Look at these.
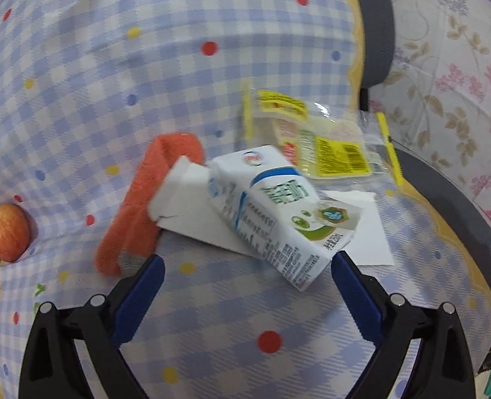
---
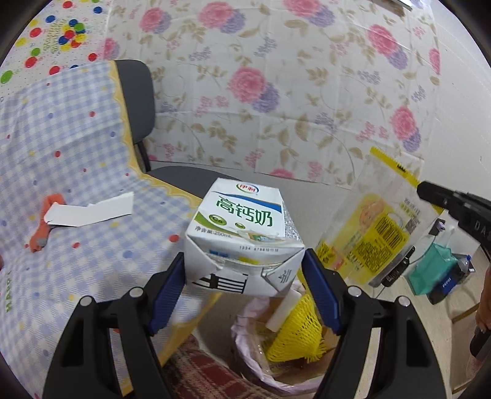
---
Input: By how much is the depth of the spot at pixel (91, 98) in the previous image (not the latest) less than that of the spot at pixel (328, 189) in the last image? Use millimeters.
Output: 437 mm
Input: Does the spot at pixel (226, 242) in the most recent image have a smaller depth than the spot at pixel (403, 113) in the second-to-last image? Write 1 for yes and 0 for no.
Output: 1
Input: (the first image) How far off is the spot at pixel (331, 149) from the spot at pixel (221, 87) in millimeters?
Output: 137 mm
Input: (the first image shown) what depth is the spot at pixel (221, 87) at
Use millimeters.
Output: 193 mm
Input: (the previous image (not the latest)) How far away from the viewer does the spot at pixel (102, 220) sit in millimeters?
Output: 205 mm
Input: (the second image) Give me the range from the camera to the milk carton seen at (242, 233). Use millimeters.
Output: 106 mm
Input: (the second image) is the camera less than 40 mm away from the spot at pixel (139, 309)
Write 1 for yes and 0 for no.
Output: 0
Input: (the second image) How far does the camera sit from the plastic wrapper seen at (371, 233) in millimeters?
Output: 179 mm
